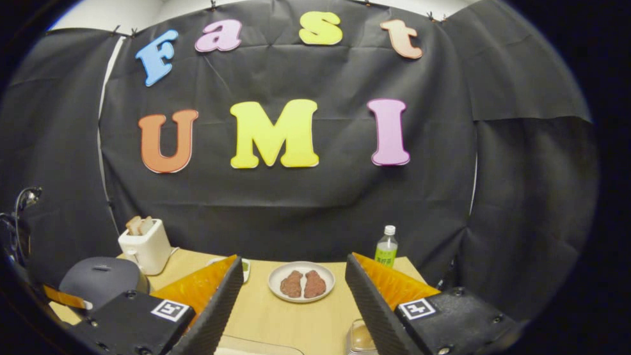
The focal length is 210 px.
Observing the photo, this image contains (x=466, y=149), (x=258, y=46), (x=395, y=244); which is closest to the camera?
(x=395, y=244)

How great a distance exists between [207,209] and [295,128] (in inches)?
20.63

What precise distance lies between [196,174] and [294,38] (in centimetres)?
79.2

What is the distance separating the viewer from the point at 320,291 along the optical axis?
499 millimetres

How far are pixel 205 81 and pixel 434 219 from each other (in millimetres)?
1213

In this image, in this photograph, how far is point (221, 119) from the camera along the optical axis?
72.8cm

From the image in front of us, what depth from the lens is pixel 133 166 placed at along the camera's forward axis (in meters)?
0.649

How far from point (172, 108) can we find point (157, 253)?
67.0 centimetres

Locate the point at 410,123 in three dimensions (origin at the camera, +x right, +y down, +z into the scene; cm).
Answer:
(40.1, -25.3, 75.9)

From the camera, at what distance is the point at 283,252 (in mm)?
818

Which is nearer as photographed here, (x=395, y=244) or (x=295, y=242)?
(x=395, y=244)

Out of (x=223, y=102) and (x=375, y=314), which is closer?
(x=375, y=314)

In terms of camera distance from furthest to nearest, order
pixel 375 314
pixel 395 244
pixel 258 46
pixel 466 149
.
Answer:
pixel 466 149 → pixel 258 46 → pixel 395 244 → pixel 375 314

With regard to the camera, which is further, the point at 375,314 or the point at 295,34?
the point at 295,34

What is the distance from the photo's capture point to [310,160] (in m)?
0.780

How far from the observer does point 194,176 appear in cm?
73.7

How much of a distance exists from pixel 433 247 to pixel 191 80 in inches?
55.25

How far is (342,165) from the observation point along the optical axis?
78.1 centimetres

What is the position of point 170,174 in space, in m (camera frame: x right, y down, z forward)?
(-0.616, -0.017, 0.714)

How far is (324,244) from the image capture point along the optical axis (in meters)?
0.821

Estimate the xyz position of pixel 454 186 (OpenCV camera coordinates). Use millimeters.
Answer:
(641, 44, 781)

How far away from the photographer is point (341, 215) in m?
0.805

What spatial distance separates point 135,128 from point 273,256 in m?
0.920
